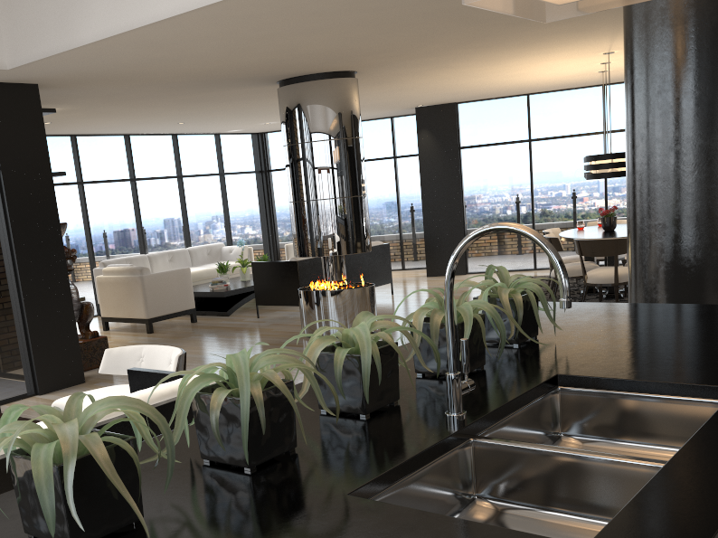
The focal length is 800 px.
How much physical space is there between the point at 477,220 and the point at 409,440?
11831 mm

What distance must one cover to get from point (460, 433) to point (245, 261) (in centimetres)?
1056

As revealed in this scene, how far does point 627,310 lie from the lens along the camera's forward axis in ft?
9.34

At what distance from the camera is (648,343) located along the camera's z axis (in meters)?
2.31

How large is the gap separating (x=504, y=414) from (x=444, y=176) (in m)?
11.6

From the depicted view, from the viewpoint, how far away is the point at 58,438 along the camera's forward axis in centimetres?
124

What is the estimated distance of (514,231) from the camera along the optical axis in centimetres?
157

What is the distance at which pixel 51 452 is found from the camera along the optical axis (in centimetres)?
112

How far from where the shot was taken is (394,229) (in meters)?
14.8

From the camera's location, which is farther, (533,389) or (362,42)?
(362,42)

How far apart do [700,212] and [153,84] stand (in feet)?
18.7

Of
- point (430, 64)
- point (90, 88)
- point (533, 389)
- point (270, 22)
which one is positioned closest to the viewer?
point (533, 389)

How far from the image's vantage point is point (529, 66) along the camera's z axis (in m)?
9.48

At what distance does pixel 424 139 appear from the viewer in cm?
1319

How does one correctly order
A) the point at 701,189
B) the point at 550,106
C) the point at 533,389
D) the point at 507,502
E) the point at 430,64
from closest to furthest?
the point at 507,502 → the point at 533,389 → the point at 701,189 → the point at 430,64 → the point at 550,106

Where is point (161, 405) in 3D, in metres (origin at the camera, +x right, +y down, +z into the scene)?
(-0.85, 0.58, 3.35)

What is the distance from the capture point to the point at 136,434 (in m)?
1.45

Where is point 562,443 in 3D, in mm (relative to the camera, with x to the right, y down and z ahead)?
(523, 447, 2033)

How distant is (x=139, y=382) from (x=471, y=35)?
4398mm

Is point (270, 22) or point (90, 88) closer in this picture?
point (270, 22)

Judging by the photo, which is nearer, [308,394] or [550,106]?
[308,394]

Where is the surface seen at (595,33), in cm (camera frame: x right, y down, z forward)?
(213, -211, 758)

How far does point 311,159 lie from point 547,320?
588 centimetres
